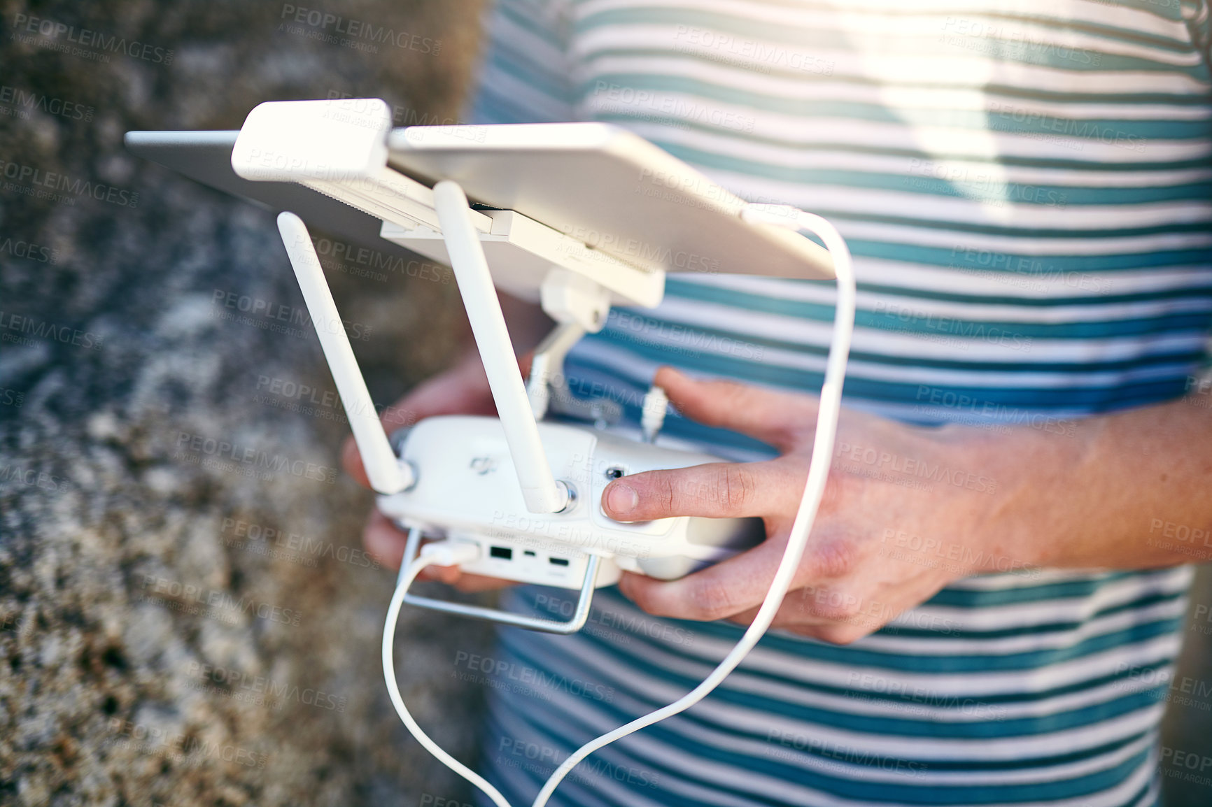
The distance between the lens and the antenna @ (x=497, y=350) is 247 mm.
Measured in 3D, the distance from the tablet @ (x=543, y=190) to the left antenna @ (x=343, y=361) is 102 mm.
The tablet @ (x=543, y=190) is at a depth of 227 mm.
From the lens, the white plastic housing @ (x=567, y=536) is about 268 mm away.
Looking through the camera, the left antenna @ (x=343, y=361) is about 283 mm away.
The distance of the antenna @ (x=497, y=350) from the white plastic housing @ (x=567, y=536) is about 66 mm.
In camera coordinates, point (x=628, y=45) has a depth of 402 mm.
